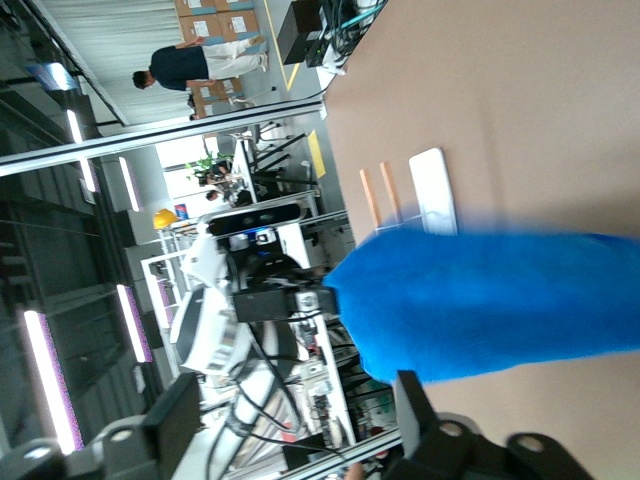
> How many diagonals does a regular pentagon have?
Five diagonals
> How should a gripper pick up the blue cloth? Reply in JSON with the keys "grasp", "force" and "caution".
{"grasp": "pinch a loose edge or fold", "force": "gentle but firm", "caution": "lift slowly so it does not drag nearby items"}
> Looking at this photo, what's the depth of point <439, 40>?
660 millimetres
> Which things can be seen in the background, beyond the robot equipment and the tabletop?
The background shows people, stacked cardboard boxes, a green plant, a yellow helmet-like object and long ceiling lights.
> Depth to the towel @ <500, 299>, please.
273 millimetres
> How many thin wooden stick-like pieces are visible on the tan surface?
There are two thin wooden stick-like pieces.
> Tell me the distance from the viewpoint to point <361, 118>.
1035 millimetres
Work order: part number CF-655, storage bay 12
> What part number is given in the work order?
The part number is CF-655.
